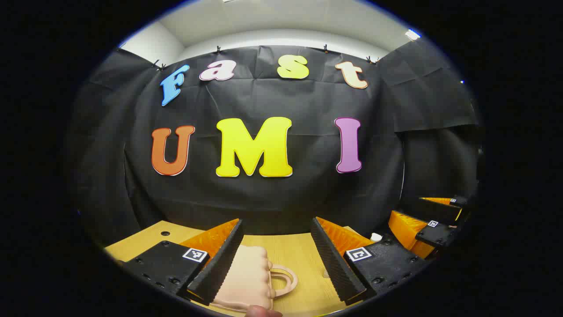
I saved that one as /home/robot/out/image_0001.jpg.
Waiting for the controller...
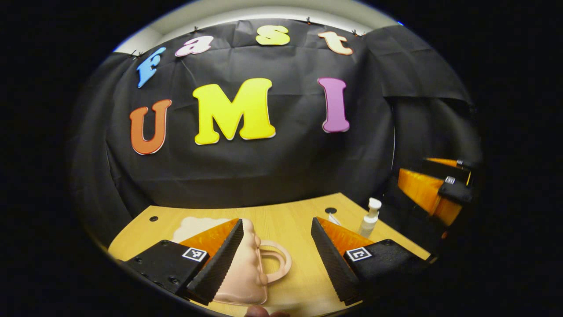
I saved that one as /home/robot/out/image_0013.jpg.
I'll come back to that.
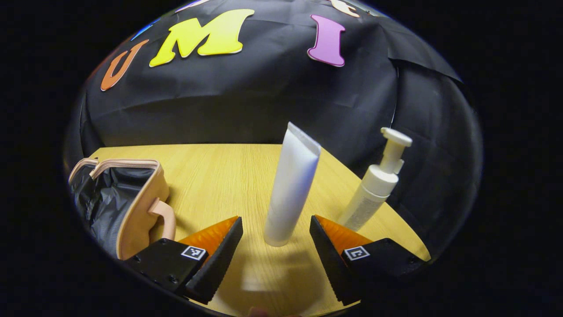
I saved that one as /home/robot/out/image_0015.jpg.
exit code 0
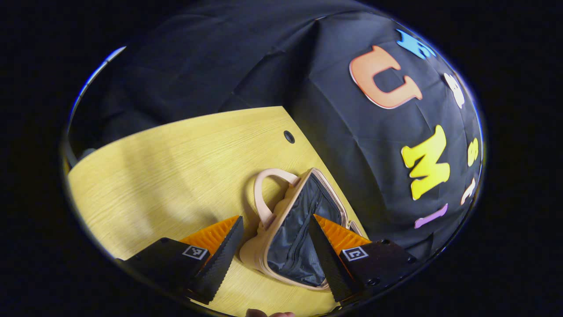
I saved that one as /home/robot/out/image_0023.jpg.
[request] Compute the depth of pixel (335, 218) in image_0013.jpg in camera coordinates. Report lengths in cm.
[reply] 48.7 cm
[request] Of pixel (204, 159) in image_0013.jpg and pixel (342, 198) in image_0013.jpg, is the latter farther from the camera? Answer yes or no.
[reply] yes
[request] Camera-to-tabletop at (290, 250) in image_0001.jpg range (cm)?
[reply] 46.8 cm
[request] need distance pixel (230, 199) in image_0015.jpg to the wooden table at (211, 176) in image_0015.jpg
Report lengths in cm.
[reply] 8.5 cm
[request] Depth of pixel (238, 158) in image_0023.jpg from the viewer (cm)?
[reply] 24.5 cm
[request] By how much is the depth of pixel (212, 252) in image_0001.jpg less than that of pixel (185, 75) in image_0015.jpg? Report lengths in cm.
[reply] 20.4 cm
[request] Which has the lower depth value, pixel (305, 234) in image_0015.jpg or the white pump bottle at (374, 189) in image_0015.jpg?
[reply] the white pump bottle at (374, 189) in image_0015.jpg
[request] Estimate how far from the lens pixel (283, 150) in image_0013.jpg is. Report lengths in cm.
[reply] 55.0 cm
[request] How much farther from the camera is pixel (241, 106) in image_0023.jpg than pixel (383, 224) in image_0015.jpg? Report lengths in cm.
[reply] 39.8 cm
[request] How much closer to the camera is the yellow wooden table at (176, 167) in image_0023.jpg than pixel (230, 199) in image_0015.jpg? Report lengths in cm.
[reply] 7.3 cm
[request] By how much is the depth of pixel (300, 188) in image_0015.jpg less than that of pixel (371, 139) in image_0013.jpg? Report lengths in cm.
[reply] 50.1 cm
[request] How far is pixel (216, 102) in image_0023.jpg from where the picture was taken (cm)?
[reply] 51.2 cm
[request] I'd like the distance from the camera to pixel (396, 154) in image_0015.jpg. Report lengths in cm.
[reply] 11.3 cm
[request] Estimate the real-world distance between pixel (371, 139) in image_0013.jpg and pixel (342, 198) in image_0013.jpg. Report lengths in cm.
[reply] 37.4 cm
